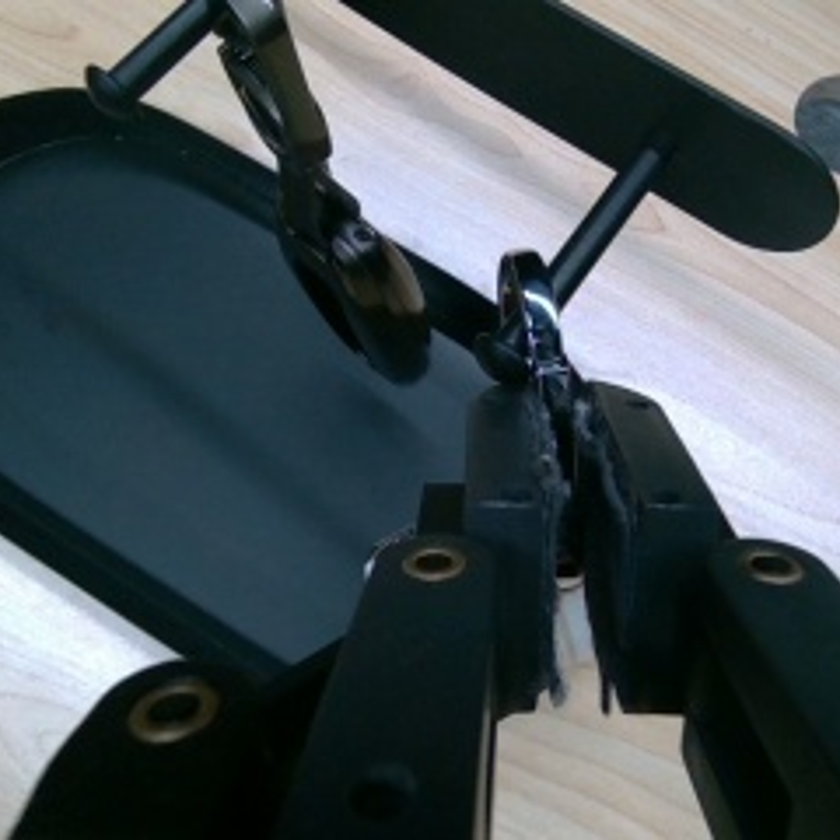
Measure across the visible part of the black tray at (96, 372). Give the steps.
True size ≈ 16.6 cm
Edges: (33, 550), (262, 169)
Size in the image = √((262 - 33)² + (550 - 169)²) = 445 px
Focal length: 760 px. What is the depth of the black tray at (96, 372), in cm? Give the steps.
Depth = focal length · true size / size in the image = 760 · 16.6 / 445 = 28.4 cm
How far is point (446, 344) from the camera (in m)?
0.295
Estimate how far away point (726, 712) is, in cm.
7.0
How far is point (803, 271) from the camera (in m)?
0.312
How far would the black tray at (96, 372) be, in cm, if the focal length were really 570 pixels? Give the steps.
Depth = focal length · true size / size in the image = 570 · 16.6 / 445 = 21.3 cm
